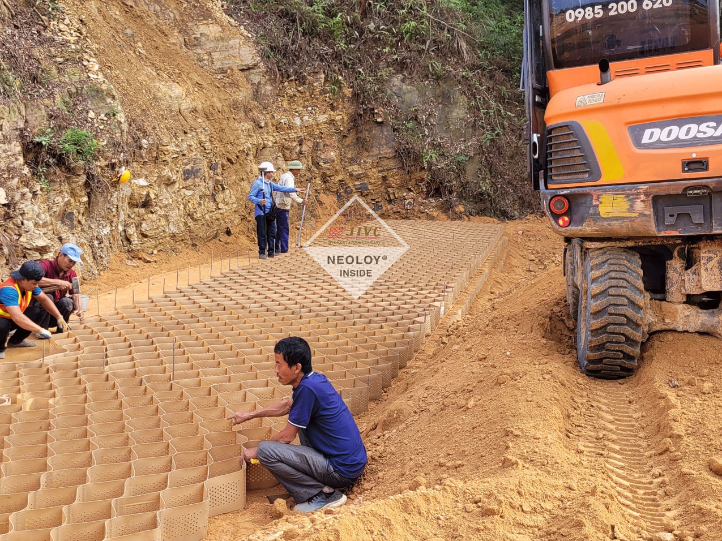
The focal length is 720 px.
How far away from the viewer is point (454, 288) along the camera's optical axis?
6.98 meters

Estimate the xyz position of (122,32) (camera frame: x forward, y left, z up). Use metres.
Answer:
(10.80, 3.62, 3.61)

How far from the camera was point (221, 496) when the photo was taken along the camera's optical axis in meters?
3.16

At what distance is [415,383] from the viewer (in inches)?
182

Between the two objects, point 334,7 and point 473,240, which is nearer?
point 473,240

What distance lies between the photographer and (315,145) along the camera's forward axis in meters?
13.7

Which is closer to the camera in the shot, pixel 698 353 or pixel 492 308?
pixel 698 353

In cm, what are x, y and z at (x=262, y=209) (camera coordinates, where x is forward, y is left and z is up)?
(893, 122, 75)

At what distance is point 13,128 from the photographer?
7871 mm

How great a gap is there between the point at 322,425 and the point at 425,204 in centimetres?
1150

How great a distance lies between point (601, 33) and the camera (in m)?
4.46

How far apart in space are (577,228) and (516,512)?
187 centimetres

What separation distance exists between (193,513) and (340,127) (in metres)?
11.7

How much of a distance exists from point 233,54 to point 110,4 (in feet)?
7.34

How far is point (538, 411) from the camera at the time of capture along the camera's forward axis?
3.51m

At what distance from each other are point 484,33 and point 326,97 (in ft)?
15.5

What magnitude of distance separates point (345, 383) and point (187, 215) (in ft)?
22.0

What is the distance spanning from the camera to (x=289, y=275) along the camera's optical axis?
783cm

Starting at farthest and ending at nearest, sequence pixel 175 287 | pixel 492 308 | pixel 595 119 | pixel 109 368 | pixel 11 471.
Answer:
1. pixel 175 287
2. pixel 492 308
3. pixel 109 368
4. pixel 595 119
5. pixel 11 471

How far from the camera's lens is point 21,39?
8.81 m

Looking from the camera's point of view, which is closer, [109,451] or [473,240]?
[109,451]

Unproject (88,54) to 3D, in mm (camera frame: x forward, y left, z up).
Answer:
(9681, 3709, 2943)

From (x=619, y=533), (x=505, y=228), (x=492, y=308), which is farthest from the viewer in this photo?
(x=505, y=228)
